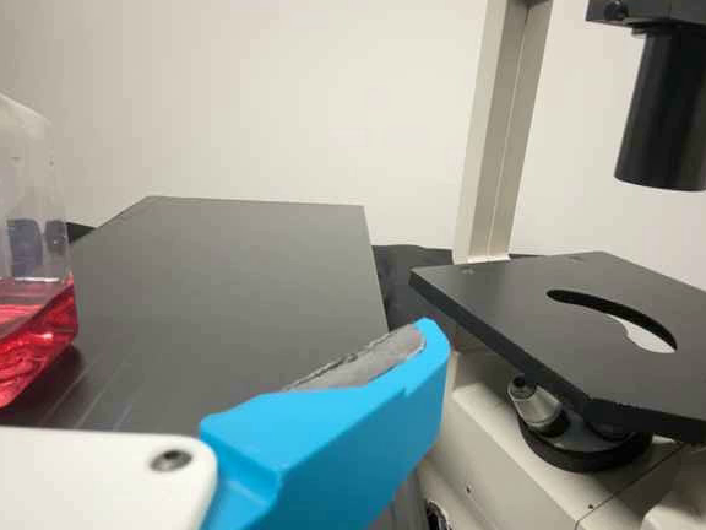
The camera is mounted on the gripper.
deeper object, pixel x=485, y=389 vs pixel x=284, y=128:
pixel x=284, y=128
pixel x=441, y=156 z-depth:
98.6 centimeters
farther from lens, pixel x=527, y=441 or pixel x=281, y=189:
pixel x=281, y=189
